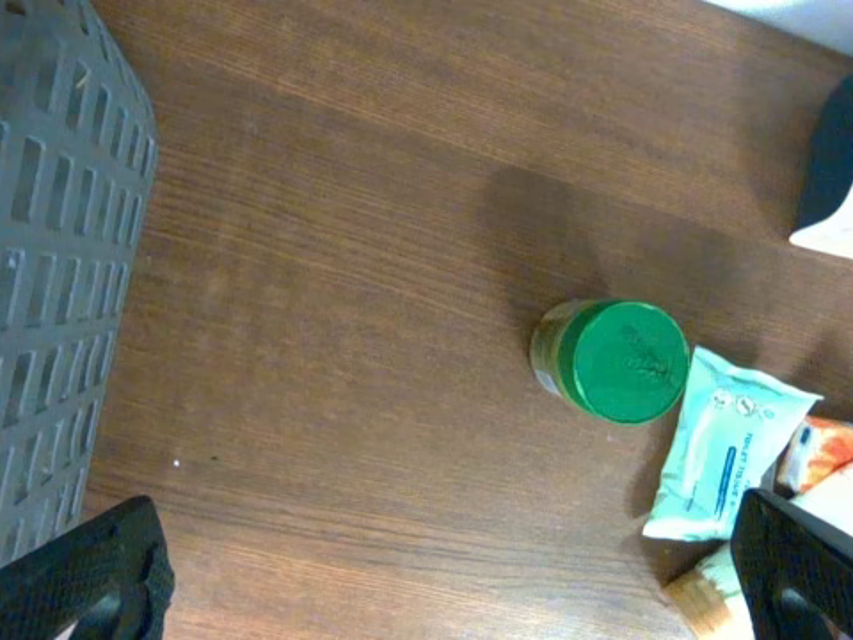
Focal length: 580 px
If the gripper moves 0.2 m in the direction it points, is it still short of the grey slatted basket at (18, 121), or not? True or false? False
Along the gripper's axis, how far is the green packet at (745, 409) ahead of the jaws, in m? 0.242 m
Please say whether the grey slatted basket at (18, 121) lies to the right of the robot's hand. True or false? False
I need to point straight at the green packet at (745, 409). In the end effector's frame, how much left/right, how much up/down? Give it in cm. Right 19.2 cm; down 14.5 cm
